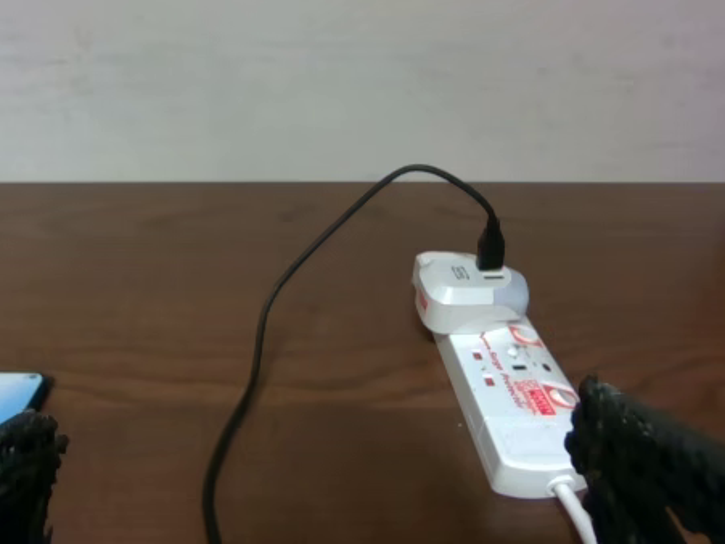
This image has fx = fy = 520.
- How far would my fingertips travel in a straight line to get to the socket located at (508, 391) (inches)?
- about 9.4in
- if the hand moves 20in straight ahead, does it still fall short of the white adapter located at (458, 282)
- no
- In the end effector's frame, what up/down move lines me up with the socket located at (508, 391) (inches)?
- 4.9in down
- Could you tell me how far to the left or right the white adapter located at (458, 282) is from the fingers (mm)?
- 104mm right
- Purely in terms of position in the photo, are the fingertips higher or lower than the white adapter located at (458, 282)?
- lower
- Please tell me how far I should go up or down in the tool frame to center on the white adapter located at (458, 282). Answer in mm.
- 86mm down
